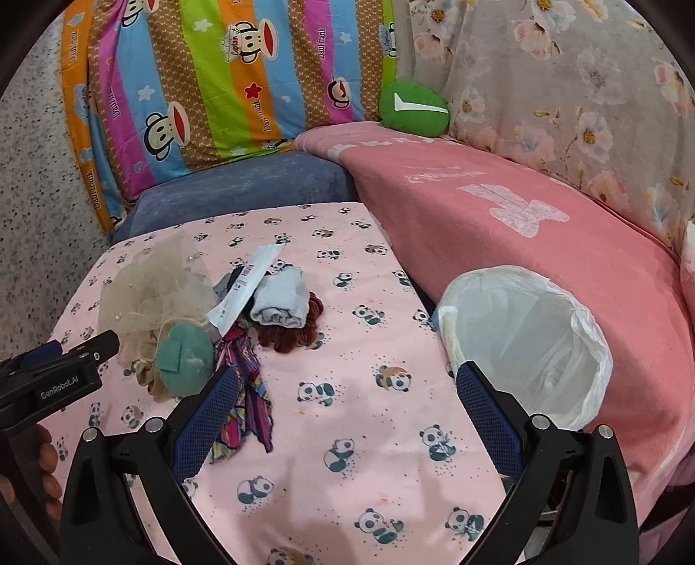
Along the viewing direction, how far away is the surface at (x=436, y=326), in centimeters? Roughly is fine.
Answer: The estimated depth of the surface at (x=436, y=326) from the camera is 30 cm.
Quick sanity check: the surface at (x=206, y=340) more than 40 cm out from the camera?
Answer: no
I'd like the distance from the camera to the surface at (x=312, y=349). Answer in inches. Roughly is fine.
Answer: In this image, the depth of the surface at (x=312, y=349) is roughly 11 in.
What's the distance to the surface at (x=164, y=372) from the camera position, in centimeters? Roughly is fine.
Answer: From the lens, the surface at (x=164, y=372) is about 20 cm away.
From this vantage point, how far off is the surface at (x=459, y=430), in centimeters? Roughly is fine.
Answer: Relative to the camera, the surface at (x=459, y=430) sits at a depth of 21 cm.
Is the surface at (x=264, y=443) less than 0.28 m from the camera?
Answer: yes
